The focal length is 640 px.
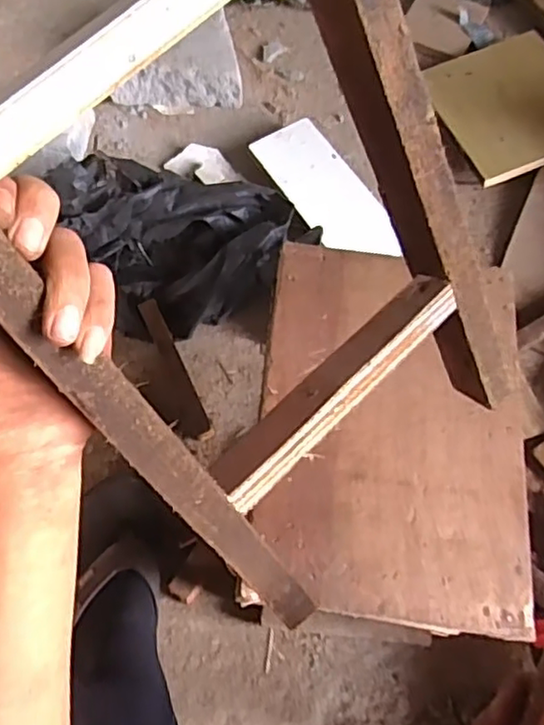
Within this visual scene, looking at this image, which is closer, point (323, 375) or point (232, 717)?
point (323, 375)

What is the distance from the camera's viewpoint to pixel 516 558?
21.37 inches

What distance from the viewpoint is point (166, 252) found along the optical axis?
0.862 metres

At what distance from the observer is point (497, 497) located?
55.9 centimetres

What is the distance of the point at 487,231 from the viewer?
0.879 meters

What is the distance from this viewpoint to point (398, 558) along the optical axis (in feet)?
1.760

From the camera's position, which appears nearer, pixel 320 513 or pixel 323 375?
pixel 323 375

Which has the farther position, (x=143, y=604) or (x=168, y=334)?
(x=168, y=334)

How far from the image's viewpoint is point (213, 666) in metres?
0.705

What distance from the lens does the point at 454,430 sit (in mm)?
573

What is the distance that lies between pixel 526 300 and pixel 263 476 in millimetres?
650

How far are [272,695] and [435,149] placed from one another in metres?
0.594

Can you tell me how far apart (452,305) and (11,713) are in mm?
292

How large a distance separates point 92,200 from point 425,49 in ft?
1.897

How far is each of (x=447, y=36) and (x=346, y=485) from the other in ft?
2.527

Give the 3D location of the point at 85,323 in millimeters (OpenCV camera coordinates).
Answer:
(-70, -15, 236)

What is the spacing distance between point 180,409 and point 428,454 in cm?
31.8

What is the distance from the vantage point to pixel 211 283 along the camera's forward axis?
2.560 feet

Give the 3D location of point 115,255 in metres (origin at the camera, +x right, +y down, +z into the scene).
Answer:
(-0.209, -0.143, 0.829)

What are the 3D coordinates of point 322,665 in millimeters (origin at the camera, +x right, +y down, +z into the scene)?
(49, 308, 708)

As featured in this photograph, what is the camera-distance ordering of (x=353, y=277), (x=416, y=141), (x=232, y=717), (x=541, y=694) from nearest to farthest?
(x=416, y=141) → (x=541, y=694) → (x=353, y=277) → (x=232, y=717)

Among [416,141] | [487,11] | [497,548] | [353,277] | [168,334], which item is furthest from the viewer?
[487,11]

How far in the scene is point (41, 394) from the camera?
26.3cm
